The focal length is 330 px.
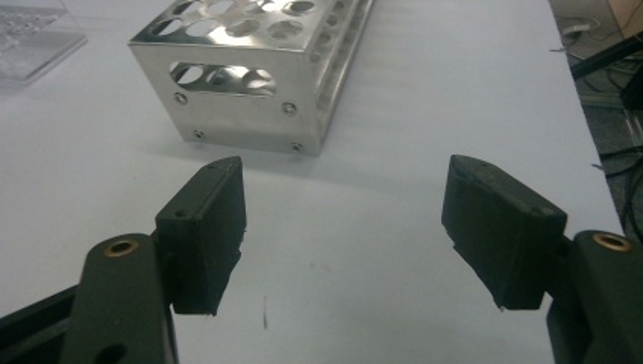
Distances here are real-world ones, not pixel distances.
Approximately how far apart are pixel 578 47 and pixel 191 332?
5.900ft

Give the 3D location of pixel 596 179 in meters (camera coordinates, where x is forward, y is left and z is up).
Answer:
(0.181, -0.152, 0.001)

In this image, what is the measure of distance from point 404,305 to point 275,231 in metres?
0.08

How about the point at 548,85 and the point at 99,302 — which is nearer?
the point at 99,302

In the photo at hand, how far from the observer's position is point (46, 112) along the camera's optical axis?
274mm

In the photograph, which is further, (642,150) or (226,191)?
(642,150)

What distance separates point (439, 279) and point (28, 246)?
0.23 m

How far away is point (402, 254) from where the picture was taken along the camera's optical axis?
6.45 inches

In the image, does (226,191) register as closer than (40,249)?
Yes

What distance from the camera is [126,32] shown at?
35.3 centimetres

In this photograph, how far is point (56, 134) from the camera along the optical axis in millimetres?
254

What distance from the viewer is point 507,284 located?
0.07 meters

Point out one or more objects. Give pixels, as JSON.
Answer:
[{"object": "metal rack", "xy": [249, 69]}]

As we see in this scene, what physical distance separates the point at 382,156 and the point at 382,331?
0.339ft

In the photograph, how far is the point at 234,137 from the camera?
217mm

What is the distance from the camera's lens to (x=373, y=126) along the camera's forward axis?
0.22 metres

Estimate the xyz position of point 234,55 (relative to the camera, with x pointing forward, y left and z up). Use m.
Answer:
(0.166, 0.044, 0.064)

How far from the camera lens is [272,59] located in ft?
0.53
